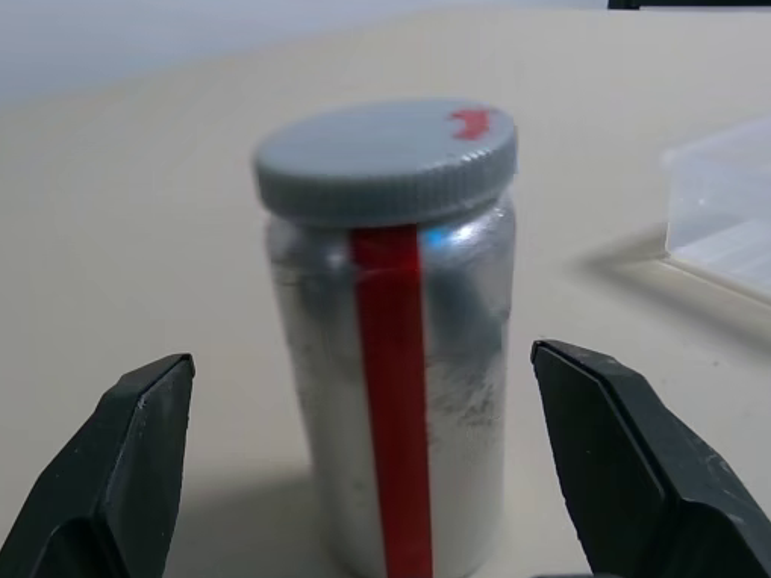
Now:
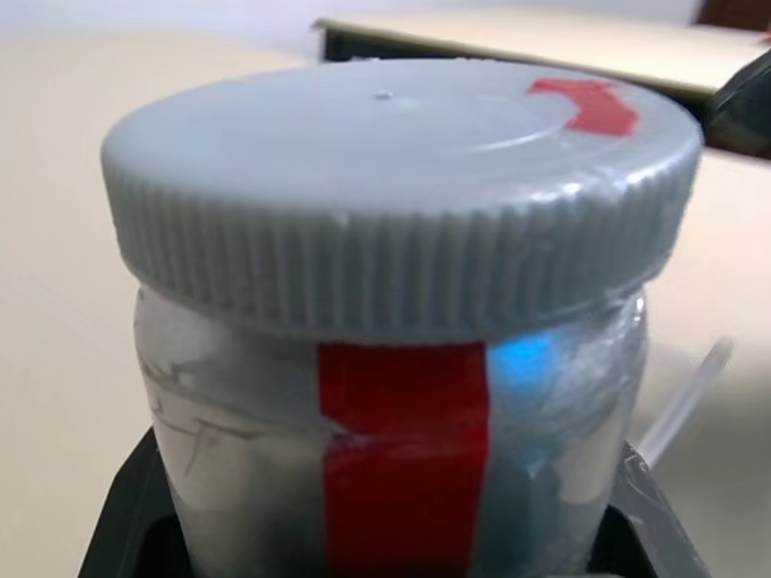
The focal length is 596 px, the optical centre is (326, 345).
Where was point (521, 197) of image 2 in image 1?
moved
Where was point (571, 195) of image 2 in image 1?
moved
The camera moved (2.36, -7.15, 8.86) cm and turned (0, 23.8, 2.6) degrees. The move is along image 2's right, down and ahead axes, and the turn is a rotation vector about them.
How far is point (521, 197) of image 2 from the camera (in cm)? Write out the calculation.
In image 1: it moved, so can't triangulate
Estimated depth ≈ 4.8 cm
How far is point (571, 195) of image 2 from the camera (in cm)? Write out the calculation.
In image 1: it moved, so can't triangulate
Estimated depth ≈ 4.9 cm
